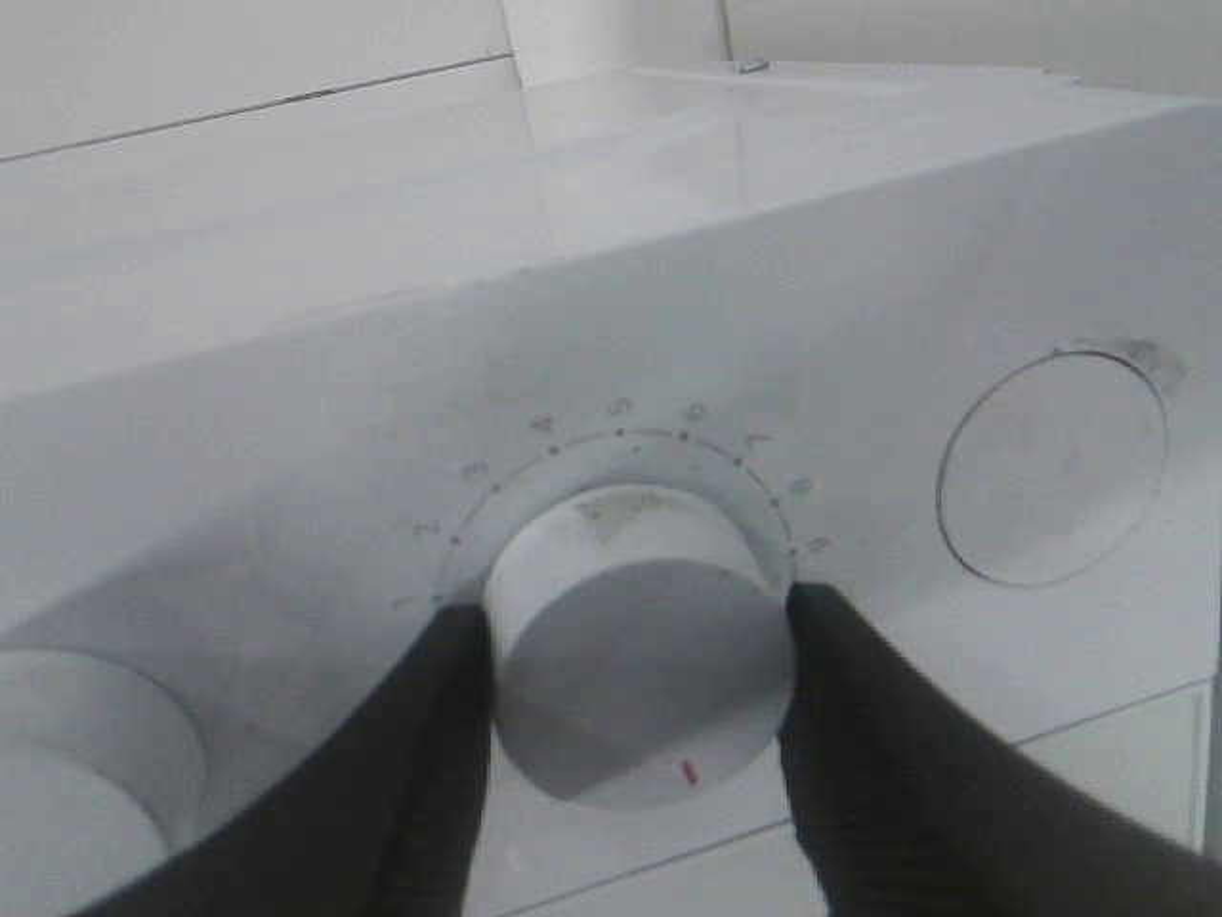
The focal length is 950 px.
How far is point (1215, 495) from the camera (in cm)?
14.1
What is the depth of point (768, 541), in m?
0.13
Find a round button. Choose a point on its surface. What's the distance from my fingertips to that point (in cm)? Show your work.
Where the fingertips would meet: pixel (652, 746), depth: about 11.6 cm
Round button: pixel (1051, 469), depth: about 13.3 cm
Ahead = object depth - fingertip depth = 13.3 - 11.6 = 1.7 cm
Right of the fingertips: about 5.6 cm
Down from the fingertips: about -3.3 cm
Straight-line distance = sqrt(ahead^2 + right^2 + down^2) = sqrt(1.7^2 + 5.6^2 + (-3.3)^2) = 6.7 cm
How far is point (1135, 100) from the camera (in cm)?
12.6
